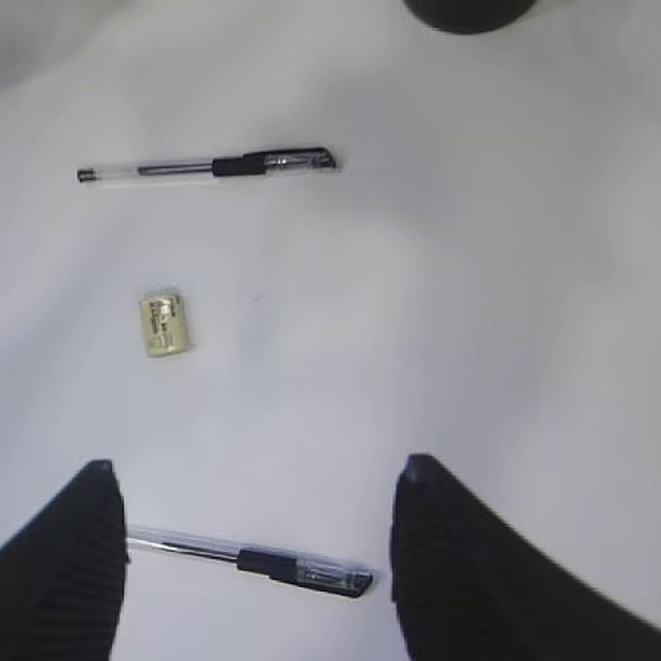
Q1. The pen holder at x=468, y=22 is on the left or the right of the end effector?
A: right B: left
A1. A

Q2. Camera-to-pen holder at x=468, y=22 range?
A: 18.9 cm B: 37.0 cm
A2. B

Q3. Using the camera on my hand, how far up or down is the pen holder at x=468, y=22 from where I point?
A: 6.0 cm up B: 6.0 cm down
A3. A

